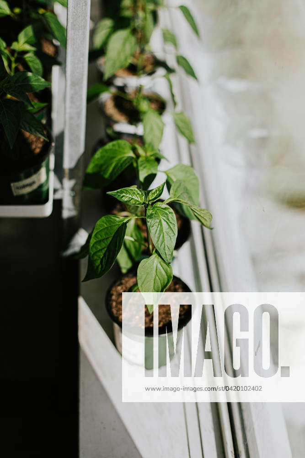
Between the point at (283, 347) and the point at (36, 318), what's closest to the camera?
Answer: the point at (283, 347)
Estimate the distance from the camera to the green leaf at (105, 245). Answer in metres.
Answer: roughly 0.718 m
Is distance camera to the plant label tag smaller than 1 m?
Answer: yes
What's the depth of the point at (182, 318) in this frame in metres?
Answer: roughly 0.807 m
